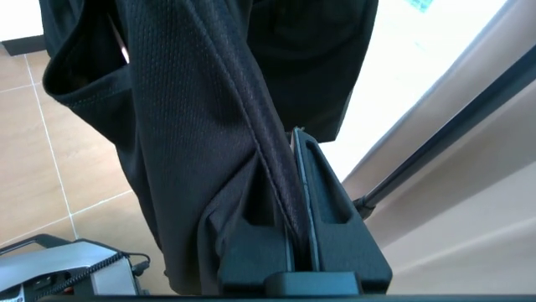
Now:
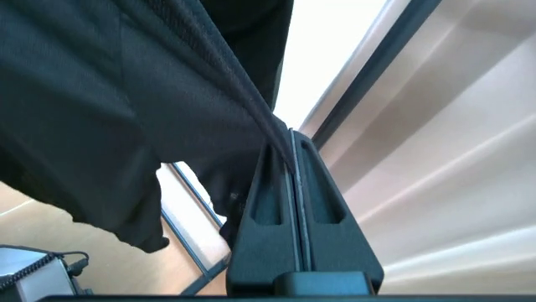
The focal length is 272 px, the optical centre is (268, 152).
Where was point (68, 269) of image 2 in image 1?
[132, 269]
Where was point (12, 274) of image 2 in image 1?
[88, 267]
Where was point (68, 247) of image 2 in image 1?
[131, 247]
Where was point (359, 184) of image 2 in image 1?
[428, 222]
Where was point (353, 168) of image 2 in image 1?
[423, 204]
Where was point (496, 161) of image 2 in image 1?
out of view
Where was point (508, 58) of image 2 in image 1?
out of view
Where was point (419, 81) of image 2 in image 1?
[513, 121]
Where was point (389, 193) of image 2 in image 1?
[464, 237]
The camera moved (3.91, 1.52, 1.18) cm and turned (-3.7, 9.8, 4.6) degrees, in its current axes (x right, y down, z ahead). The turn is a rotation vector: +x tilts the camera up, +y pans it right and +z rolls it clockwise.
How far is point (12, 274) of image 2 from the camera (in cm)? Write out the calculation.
In image 1: (88, 267)
Lens distortion: too large to triangulate
Depth by eye: about 67.8 cm
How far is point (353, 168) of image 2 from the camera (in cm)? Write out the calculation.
In image 1: (423, 204)
Lens distortion: small
Without the rotation = (423, 204) rotated by (3.7, -9.8, -4.6) degrees = (368, 173)
Disparity in x = 368 - 353 = 15 px
Pixels from centre = 368 - 268 = 100 px
Depth = (focal length * move right - pixels from centre * move ahead) / disparity = (272 * 3.91 - 100 * 1.18) / 15 = (1063.52 - 118) / 15 = 945.52 / 15 = 63.0 cm
